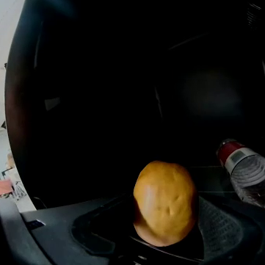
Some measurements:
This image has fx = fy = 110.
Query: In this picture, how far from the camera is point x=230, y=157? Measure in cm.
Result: ~12.9 centimetres
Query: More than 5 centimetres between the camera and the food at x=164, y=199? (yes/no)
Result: yes
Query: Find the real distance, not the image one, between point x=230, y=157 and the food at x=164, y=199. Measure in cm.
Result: ~14.2 centimetres
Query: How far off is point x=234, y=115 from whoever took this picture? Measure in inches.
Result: ~7.1 inches
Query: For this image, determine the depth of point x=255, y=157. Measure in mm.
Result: ~92 millimetres
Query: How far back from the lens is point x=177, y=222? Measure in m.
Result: ~0.069 metres
